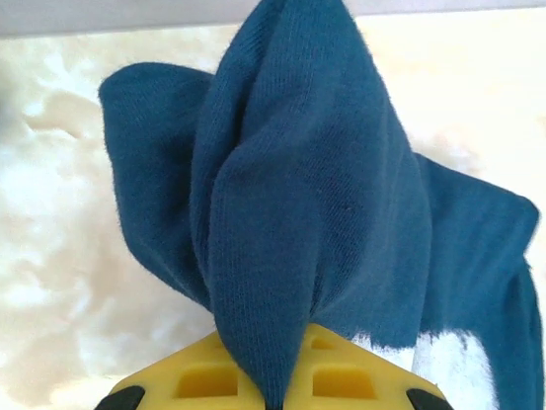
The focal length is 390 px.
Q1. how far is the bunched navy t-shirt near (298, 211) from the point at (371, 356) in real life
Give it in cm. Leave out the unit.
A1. 3.2

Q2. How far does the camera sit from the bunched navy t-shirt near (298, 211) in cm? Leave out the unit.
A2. 7.2

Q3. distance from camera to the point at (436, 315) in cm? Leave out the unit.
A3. 20.9

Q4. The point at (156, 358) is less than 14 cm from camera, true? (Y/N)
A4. N

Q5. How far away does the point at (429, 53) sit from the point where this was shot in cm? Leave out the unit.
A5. 26.4

